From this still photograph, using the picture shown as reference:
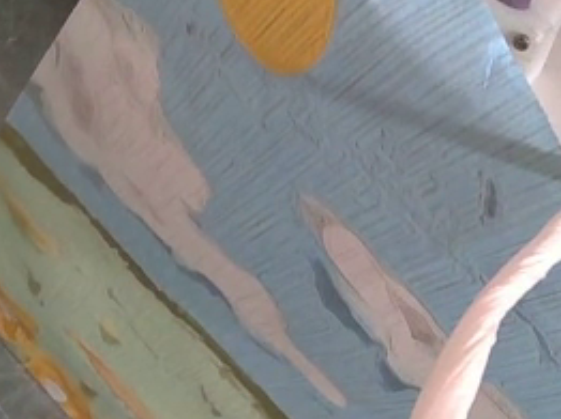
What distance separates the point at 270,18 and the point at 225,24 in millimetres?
10

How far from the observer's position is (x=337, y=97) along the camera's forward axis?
0.433 feet

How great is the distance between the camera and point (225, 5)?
0.136m

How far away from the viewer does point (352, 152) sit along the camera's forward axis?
13.7cm

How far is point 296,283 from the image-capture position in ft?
0.557

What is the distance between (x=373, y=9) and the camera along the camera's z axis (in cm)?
11.8

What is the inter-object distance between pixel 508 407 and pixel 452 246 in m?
0.036

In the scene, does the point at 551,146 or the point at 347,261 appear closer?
the point at 551,146

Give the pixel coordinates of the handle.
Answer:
[476,351]

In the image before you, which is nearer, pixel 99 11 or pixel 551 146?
pixel 551 146

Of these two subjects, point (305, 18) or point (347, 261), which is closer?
point (305, 18)

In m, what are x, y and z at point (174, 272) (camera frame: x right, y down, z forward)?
(-0.024, 0.015, 0.201)

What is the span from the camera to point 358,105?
0.428ft

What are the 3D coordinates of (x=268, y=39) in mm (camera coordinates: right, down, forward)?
(-2, -26, 134)

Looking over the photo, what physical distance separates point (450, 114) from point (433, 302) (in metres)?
0.039

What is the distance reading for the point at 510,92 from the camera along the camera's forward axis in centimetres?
11.5

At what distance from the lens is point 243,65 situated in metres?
0.141
